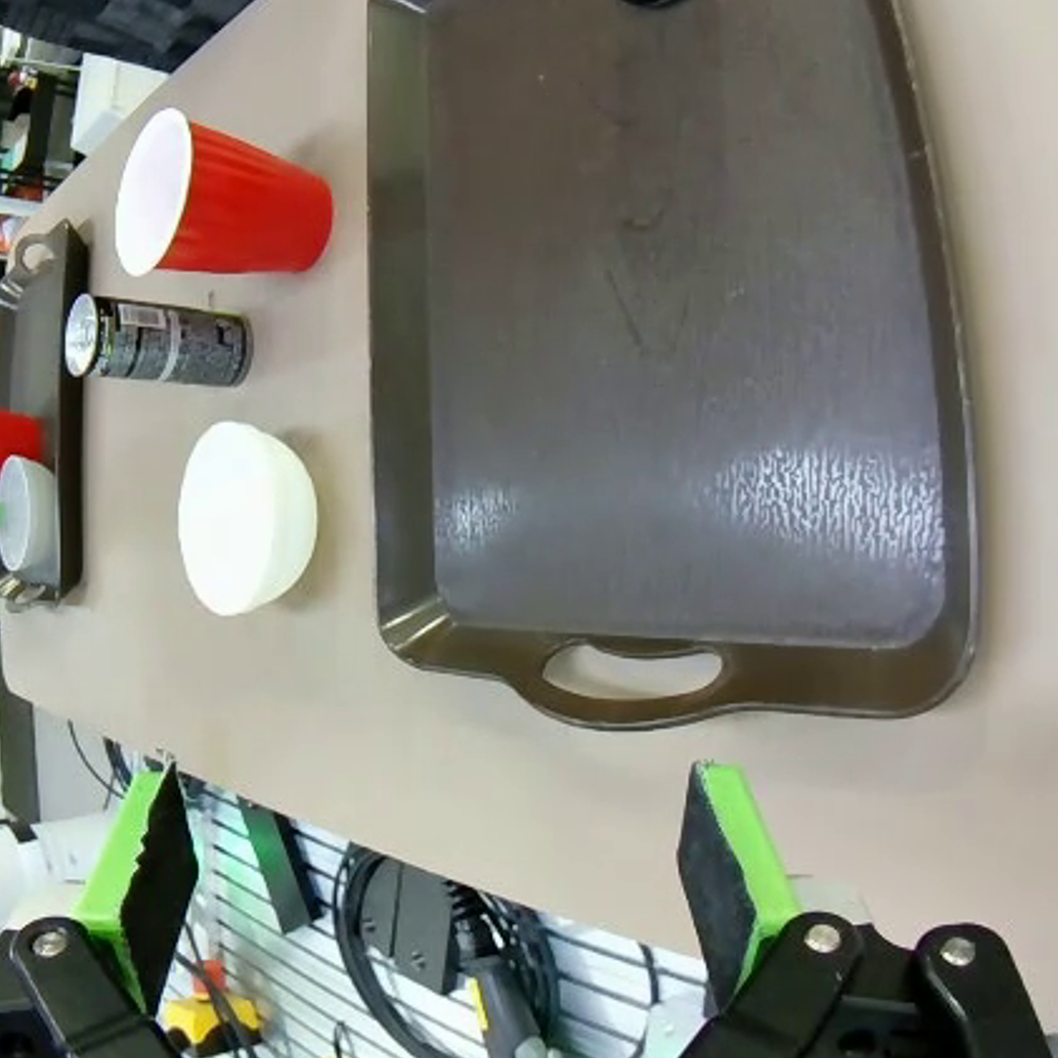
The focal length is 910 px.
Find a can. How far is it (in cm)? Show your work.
Location: (119, 340)
Edges: (154, 381), (160, 306)
Size in the image = √((160 − 154)² + (381 − 306)²) = 75 px
Real size ≈ 4.8 cm
Distance from the camera = focal length × real size ÷ size in the image = 910 × 4.8 ÷ 75 = 58.2 cm
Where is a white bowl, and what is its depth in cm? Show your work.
Location: (247, 503)
Edges: (247, 425), (247, 611)
Size in the image = 611 − 425 = 186 px
Real size ≈ 10.5 cm
Distance from the camera = focal length × real size ÷ size in the image = 910 × 10.5 ÷ 186 = 51.4 cm
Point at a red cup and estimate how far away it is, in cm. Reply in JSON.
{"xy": [207, 202], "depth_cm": 46.1}
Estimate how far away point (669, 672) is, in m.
0.35
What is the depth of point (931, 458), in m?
0.27
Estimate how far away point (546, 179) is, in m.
0.39
